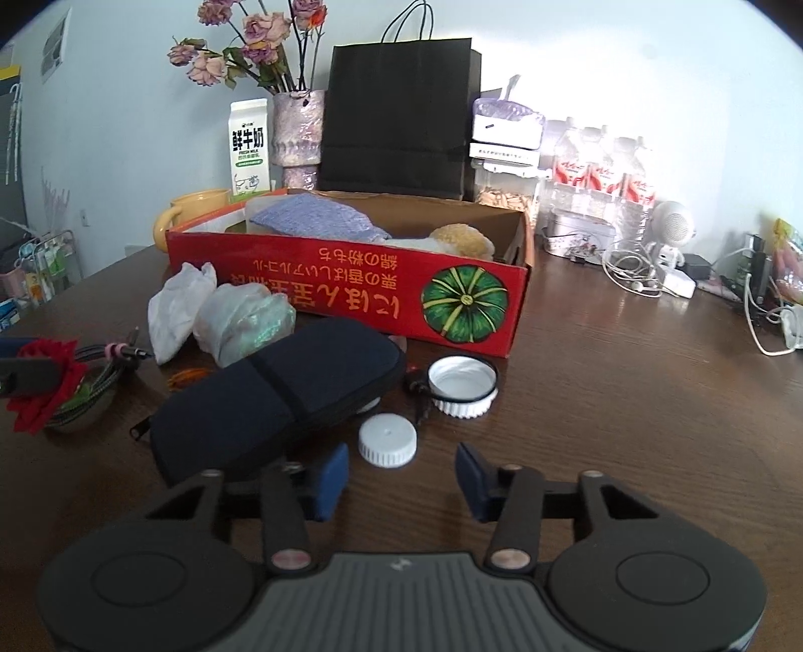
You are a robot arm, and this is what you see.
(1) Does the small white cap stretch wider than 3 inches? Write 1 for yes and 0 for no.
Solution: 0
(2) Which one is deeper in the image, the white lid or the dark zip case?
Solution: the white lid
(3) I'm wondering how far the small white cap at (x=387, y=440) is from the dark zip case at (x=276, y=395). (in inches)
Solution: approximately 2.3 inches
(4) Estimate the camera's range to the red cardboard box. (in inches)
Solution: approximately 10.6 inches
